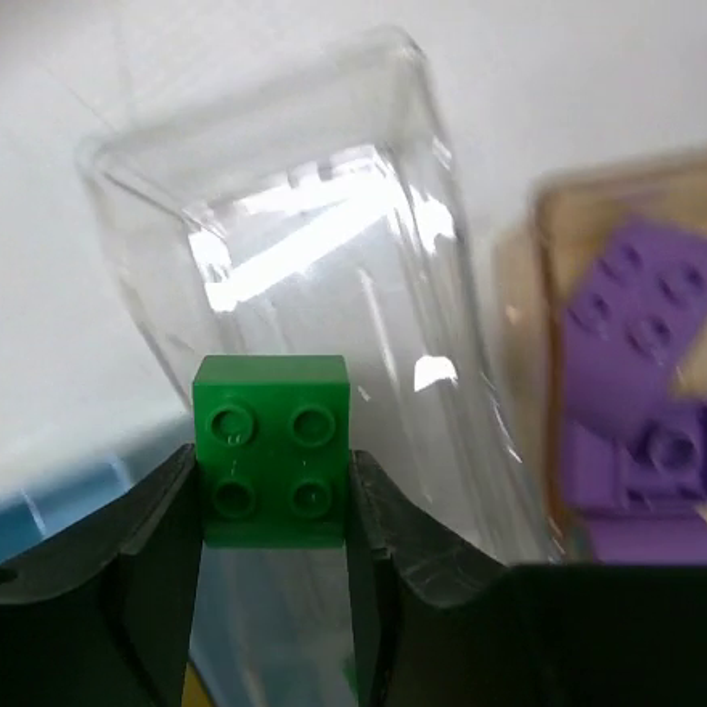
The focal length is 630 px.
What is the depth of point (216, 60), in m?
0.20
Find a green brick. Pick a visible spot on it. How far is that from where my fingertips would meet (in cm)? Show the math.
Where the fingertips would meet: pixel (275, 462), depth ≈ 14.9 cm
Green brick: pixel (272, 413), depth ≈ 13.0 cm
Ahead = object depth − fingertip depth = 13.0 − 14.9 = -1.9 cm
Right of the fingertips ≈ 0.0 cm
Down from the fingertips ≈ -1.2 cm
Total distance = √(ahead² + right² + down²) = √((-1.9)² + 0.0² + (-1.2)²) = 2.2 cm
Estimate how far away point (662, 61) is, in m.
0.19
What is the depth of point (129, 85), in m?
0.20
